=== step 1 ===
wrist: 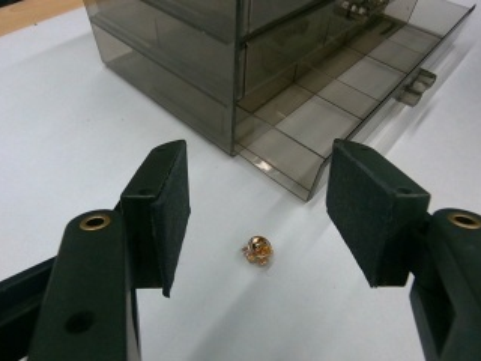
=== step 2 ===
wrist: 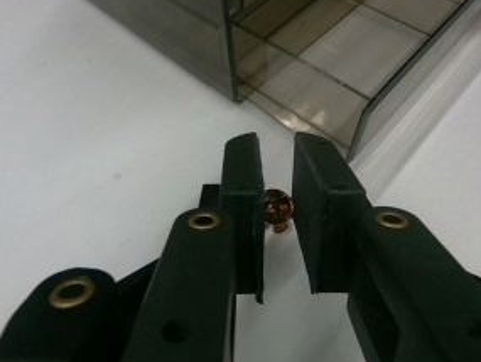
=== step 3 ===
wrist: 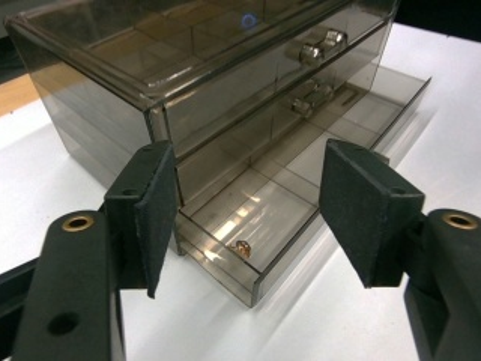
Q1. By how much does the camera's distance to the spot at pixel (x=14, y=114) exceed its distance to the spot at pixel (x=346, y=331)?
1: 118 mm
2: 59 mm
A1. 1: 118 mm

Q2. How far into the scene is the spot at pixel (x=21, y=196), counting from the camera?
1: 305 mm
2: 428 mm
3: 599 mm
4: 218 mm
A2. 4: 218 mm

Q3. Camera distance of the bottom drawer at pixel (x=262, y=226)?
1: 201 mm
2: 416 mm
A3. 1: 201 mm

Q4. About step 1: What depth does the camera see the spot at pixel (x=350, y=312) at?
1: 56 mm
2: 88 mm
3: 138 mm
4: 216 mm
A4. 3: 138 mm

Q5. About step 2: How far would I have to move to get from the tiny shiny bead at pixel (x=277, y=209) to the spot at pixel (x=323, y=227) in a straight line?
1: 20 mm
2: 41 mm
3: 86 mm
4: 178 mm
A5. 1: 20 mm

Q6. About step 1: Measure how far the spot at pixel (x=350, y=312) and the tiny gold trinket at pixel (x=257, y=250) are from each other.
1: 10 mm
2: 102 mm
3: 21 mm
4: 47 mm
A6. 4: 47 mm

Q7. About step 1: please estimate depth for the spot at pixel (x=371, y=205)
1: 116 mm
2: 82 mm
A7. 2: 82 mm

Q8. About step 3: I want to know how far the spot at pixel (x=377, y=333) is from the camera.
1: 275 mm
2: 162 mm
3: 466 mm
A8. 2: 162 mm

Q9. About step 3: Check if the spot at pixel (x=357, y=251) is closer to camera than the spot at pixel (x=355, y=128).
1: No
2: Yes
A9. 2: Yes

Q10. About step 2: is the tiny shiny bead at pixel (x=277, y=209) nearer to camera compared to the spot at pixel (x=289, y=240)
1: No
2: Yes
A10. 2: Yes

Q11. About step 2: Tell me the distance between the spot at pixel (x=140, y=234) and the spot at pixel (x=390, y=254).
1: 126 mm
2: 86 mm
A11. 2: 86 mm

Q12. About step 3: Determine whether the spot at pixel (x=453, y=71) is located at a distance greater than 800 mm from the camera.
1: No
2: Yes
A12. 1: No

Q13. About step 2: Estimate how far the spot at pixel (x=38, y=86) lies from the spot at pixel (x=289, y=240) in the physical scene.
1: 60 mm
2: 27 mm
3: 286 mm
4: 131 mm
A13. 4: 131 mm

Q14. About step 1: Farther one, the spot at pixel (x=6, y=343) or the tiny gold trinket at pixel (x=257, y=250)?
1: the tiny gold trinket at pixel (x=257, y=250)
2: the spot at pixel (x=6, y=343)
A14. 1: the tiny gold trinket at pixel (x=257, y=250)

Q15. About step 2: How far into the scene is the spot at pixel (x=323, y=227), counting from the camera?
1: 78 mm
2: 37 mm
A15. 1: 78 mm

